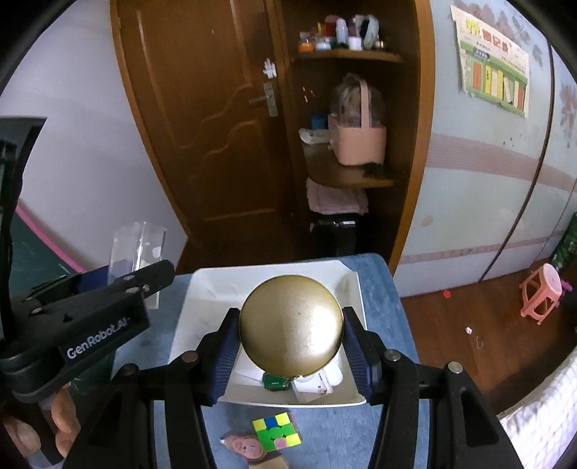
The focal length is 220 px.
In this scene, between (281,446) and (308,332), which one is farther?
(281,446)

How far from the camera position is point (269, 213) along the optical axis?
1.431 meters

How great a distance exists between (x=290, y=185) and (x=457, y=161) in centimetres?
94.2

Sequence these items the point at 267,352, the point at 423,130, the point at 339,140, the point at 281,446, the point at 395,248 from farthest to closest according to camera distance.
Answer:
the point at 395,248 → the point at 339,140 → the point at 423,130 → the point at 281,446 → the point at 267,352

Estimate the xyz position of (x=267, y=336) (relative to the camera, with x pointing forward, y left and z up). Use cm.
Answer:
(9.5, 1.1, -3.7)

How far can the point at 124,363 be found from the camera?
0.362 m

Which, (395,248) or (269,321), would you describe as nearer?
(269,321)

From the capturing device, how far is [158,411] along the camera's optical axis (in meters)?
0.293

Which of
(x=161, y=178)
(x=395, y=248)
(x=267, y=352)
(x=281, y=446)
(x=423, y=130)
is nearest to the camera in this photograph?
(x=267, y=352)

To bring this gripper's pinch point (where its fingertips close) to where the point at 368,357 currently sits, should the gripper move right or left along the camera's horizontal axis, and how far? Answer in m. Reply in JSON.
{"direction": "right", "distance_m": 0.026}

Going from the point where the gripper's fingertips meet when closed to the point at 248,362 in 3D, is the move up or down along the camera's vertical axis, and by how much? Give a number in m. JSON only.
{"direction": "down", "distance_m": 0.143}

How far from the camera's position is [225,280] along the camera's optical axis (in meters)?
0.431

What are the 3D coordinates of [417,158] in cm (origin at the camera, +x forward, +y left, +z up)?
(50.5, -34.9, 26.9)

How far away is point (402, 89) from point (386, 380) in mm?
681

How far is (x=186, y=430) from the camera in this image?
0.128ft

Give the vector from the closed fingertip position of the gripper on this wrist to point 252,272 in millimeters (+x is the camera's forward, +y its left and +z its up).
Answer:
(283, 74, 3)

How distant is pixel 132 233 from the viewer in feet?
0.444

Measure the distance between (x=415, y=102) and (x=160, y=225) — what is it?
1.401m

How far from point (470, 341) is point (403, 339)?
3.133 ft

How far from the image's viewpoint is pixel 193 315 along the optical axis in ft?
1.251

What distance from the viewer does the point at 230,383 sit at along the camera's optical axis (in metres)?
0.338

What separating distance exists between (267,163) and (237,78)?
0.519 metres

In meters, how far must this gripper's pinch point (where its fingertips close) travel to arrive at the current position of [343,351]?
0.277

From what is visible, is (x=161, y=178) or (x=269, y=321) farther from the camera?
(x=161, y=178)

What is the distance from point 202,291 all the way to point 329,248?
80.4 centimetres

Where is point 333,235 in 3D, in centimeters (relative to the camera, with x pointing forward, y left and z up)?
(105.9, -19.9, 9.3)

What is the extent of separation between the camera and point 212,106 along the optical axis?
0.903m
